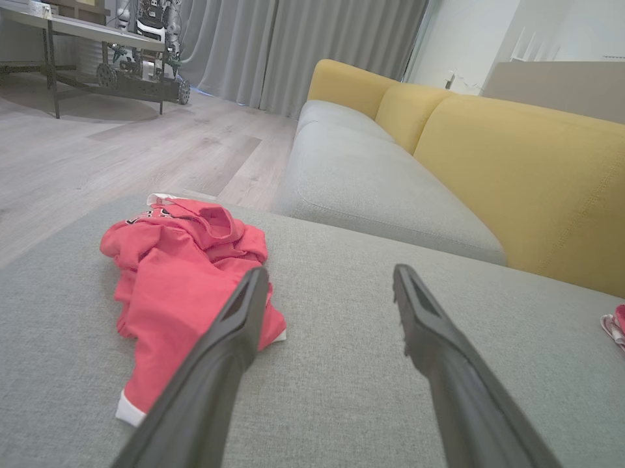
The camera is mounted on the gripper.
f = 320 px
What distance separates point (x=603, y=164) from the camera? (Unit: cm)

61.4 cm

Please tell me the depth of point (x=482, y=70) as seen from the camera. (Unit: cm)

177.8 cm

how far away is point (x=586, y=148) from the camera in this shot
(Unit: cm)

65.9 cm

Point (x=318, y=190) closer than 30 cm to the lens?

No

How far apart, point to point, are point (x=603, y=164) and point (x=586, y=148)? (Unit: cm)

6.3 cm

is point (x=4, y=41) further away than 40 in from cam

Yes

